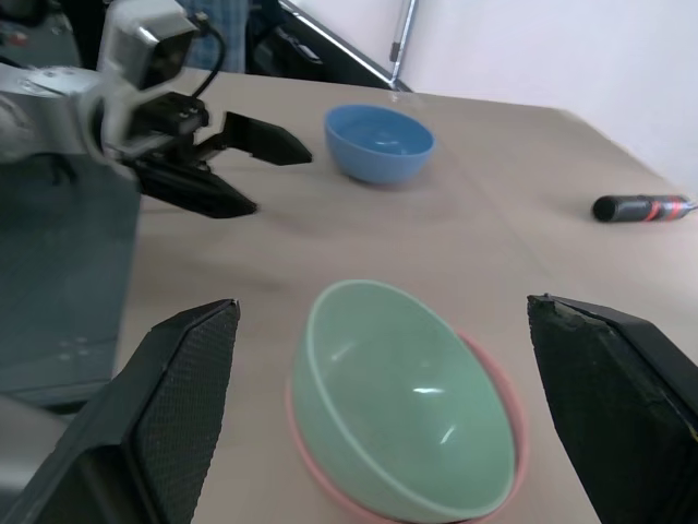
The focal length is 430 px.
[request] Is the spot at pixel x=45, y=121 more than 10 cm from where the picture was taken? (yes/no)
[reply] Yes
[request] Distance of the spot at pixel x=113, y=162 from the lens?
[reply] Around 28.7 cm
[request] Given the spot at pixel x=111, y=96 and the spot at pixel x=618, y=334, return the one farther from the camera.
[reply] The spot at pixel x=111, y=96
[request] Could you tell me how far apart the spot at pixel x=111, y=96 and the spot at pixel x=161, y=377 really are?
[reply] Around 26.8 cm
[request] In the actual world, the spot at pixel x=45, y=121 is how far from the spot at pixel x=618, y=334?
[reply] Around 33.1 cm
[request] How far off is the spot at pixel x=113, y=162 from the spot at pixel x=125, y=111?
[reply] Around 3.5 cm
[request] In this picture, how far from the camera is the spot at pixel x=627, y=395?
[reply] Around 6.5 cm
